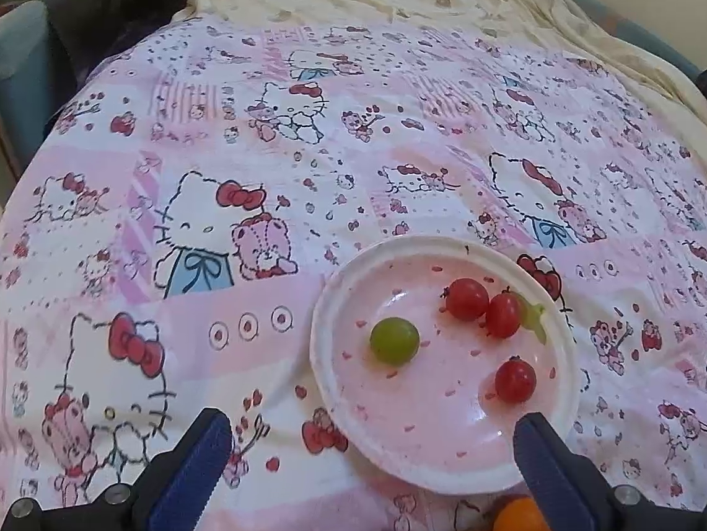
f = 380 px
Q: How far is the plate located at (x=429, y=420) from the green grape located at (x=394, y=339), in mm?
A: 60 mm
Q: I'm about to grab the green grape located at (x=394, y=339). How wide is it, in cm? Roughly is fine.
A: 3 cm
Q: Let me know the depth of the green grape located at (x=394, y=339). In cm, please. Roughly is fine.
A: 25 cm
